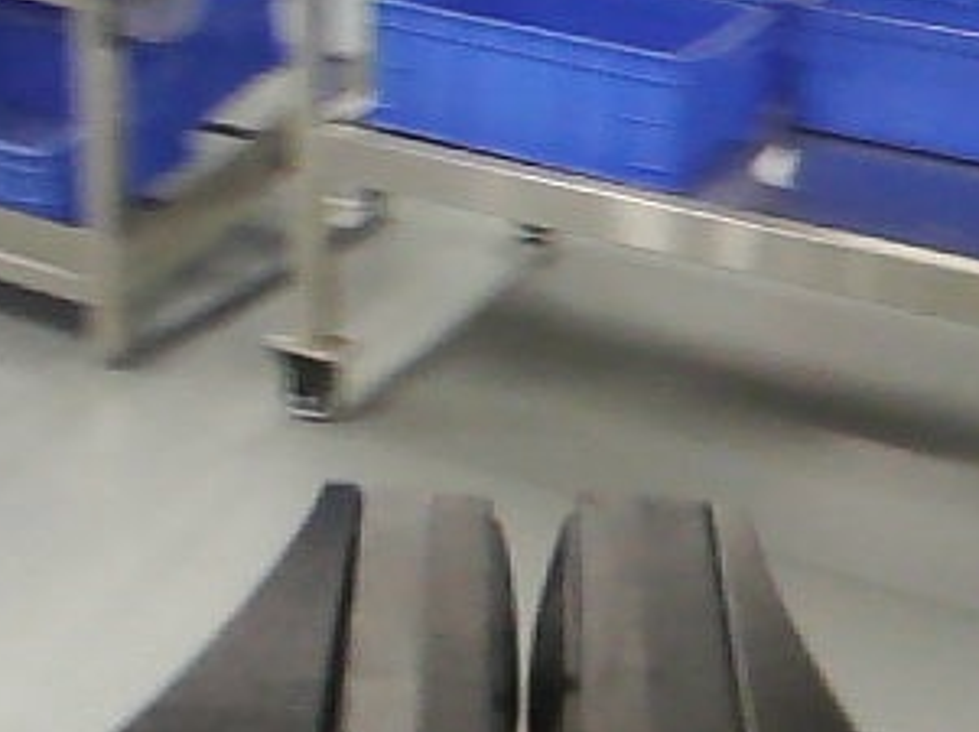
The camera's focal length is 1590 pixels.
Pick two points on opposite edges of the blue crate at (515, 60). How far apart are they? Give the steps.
Actual size ≈ 49.1 cm
Endpoints: (380, 36), (761, 106)
Size in the image = √((761 − 380)² + (106 − 36)²) = 387 px
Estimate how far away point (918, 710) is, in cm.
155.1
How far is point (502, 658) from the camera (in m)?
0.099
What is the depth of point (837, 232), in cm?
178.0
